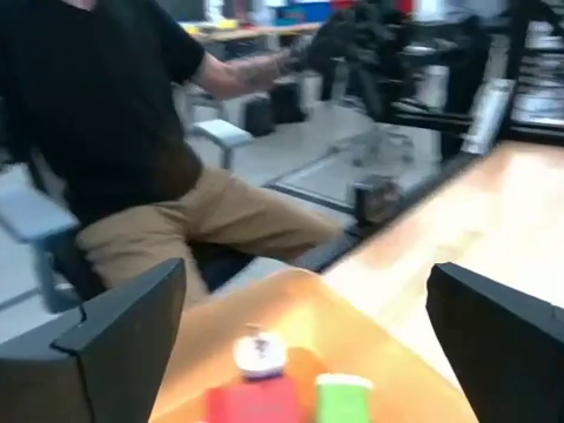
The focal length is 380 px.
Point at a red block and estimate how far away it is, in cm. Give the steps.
Pixel: (262, 401)
Edges: (207, 400), (297, 400)
Span in pixels = 297 - 207 = 90 px
True span ≈ 5.5 cm
Distance = focal length × true span / span in pixels = 380 × 5.5 / 90 = 23.2 cm
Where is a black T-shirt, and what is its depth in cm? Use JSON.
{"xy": [81, 68], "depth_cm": 57.3}
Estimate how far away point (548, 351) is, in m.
0.06
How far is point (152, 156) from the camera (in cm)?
66.6
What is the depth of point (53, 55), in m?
0.55
